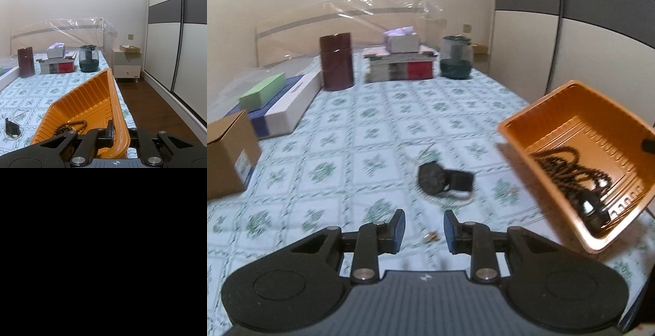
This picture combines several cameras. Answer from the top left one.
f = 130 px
What's the depth to the wardrobe at (203, 59)?
around 86.3 centimetres
Range to the point at (105, 59)?
around 205.5 centimetres
From the viewpoint of this shot, is the point at (201, 15) under 49 centimetres away?
no
how much further is the nightstand at (126, 65) than the orange plastic tray at (85, 100) from the cam
around 149.3 centimetres
From where this photo was taken, how far away is the watch at (11, 126)?
around 28.3 centimetres
How far is the point at (149, 79) from me, looking through this camera?
around 192.3 centimetres
Not the pixel distance, the real one: how far is the orange plastic tray at (85, 100) from the point at (135, 69)?
around 163.9 centimetres
Quick one: depth of the point at (126, 43)?
around 205.8 centimetres
